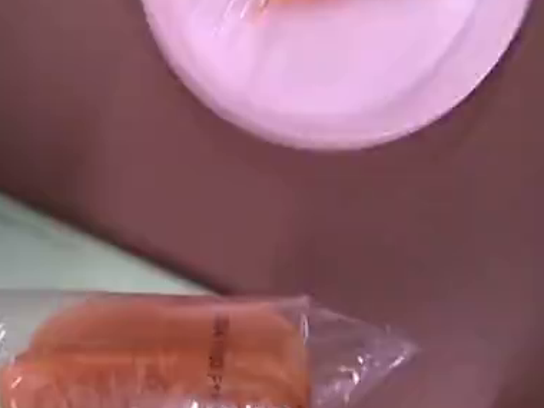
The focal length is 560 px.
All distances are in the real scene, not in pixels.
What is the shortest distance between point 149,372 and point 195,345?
1.2 cm

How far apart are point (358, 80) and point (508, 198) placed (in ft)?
0.326

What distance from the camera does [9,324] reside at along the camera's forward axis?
213 millimetres

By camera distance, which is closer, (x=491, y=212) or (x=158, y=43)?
(x=158, y=43)

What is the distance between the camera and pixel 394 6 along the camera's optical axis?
0.284 metres

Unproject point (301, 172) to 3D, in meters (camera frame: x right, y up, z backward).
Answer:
(0.014, 0.016, -0.287)

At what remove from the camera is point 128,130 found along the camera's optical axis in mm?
274

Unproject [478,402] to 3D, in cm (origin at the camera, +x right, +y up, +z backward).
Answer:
(10.9, -10.6, -30.7)

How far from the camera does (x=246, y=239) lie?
11.24 inches

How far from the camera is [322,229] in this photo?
29.0cm

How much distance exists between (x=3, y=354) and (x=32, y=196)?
0.096 metres

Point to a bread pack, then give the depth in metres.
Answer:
(158, 404), 0.107 metres

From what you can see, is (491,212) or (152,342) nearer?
(152,342)

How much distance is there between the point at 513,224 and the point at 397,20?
120mm

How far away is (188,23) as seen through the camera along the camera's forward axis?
27.1 cm

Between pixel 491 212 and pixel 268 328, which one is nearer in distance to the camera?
pixel 268 328

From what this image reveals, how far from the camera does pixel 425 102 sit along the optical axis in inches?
11.10

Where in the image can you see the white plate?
(338, 10)

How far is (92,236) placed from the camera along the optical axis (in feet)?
0.902
